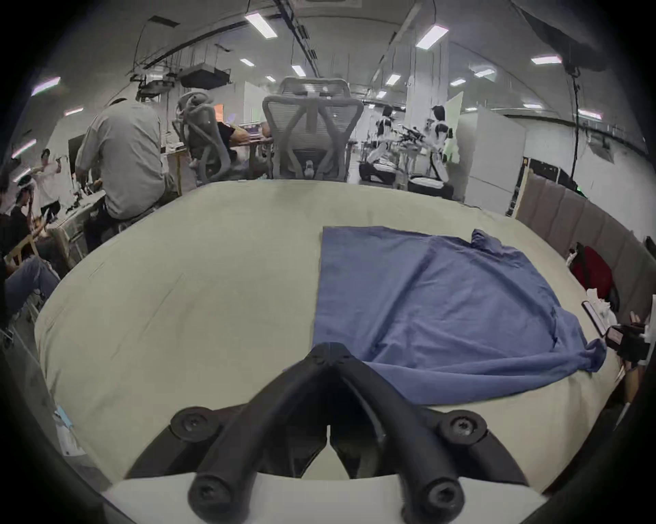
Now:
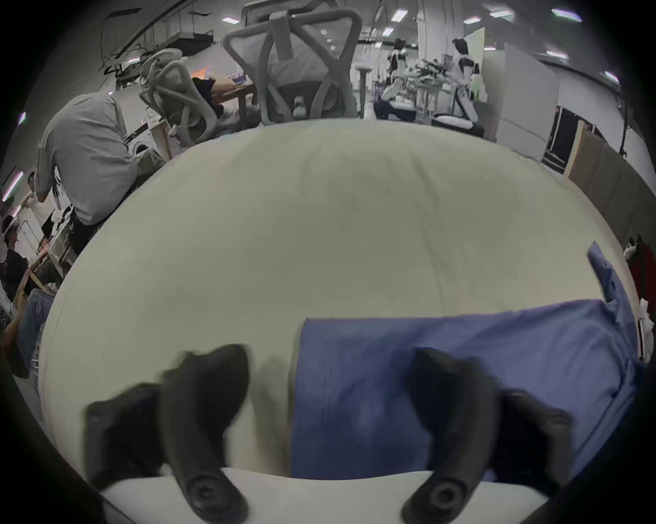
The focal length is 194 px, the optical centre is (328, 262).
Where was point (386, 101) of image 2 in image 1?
[371, 164]
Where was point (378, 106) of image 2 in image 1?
[363, 167]
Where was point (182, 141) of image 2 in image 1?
[199, 174]
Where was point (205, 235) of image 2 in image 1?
[258, 235]
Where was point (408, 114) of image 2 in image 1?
[389, 176]
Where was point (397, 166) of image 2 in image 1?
[359, 216]
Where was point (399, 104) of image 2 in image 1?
[382, 167]
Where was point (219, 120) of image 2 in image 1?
[232, 164]
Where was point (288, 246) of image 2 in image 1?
[304, 242]
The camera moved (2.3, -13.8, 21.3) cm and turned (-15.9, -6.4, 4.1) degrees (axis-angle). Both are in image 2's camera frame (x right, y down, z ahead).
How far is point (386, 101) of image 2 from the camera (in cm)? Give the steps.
In image 1: (371, 164)
Lens distortion: too large to triangulate
Depth ≈ 229.1 cm
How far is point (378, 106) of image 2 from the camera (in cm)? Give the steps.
In image 1: (363, 167)
Lens distortion: too large to triangulate
Depth ≈ 236.3 cm
